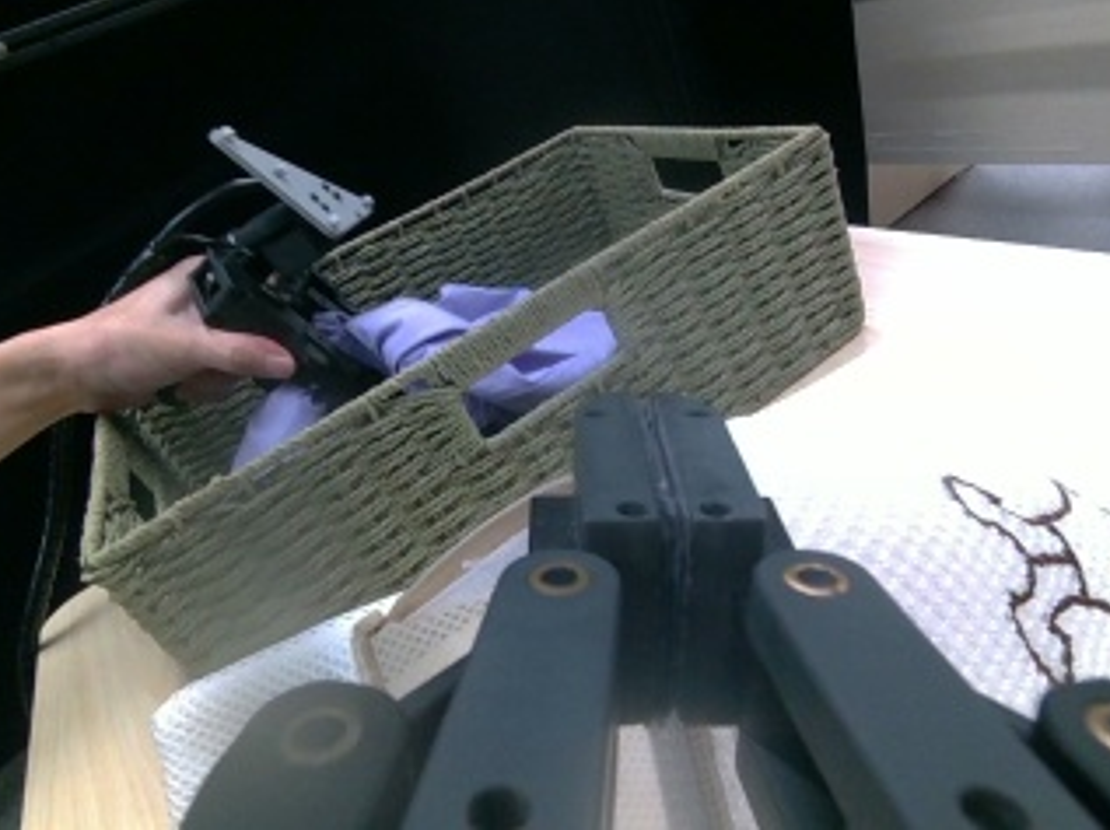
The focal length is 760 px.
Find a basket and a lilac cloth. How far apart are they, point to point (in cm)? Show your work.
Basket: pixel (232, 558), depth ~ 29.8 cm
Lilac cloth: pixel (407, 330), depth ~ 42.4 cm
Difference across the image ~ 11.0 cm
Depth difference = 42.4 - 29.8 = 12.6 cm
Total distance = sqrt(difference across the image**2 + depth difference**2) = sqrt(11.0**2 + 12.6**2) = 16.7 cm
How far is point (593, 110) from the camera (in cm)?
124.5
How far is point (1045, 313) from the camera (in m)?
0.382
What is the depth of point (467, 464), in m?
0.338
